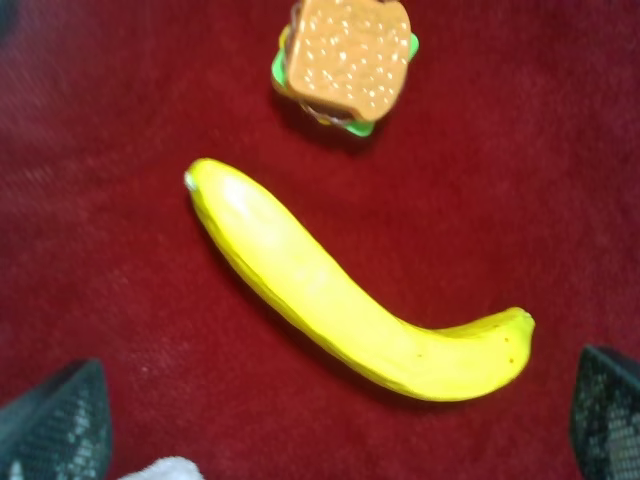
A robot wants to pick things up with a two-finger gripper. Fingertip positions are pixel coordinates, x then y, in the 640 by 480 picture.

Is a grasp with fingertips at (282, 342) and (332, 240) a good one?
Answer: Yes

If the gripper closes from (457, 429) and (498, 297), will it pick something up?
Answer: No

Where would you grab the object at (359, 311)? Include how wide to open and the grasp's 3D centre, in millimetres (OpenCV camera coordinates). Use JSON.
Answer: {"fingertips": [[320, 379], [367, 268]], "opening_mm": 56, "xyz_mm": [10, 39, 287]}

